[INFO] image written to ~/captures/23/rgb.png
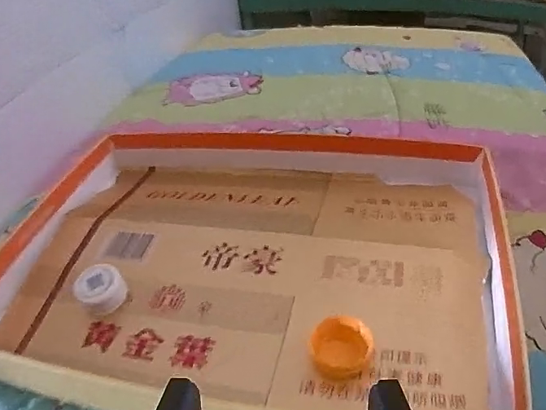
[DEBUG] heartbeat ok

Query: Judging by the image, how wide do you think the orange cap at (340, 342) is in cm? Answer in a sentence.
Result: From the image, the width of the orange cap at (340, 342) is estimated at 3.2 cm.
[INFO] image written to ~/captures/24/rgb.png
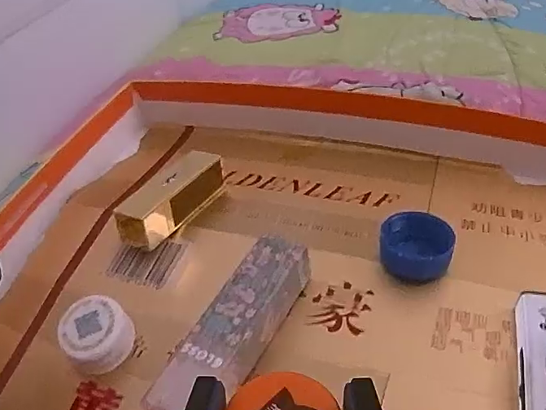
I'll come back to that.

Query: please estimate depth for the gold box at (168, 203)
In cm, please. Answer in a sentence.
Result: The gold box at (168, 203) lies at roughly 21.2 cm from the camera.
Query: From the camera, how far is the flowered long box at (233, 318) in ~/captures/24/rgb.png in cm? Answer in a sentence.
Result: The estimated depth of the flowered long box at (233, 318) in ~/captures/24/rgb.png from the camera is 16.7 cm.
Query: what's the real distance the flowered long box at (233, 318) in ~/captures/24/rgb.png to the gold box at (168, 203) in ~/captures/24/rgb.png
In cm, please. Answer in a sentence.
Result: The Euclidean distance from the flowered long box at (233, 318) in ~/captures/24/rgb.png to the gold box at (168, 203) in ~/captures/24/rgb.png measures 7.1 cm.
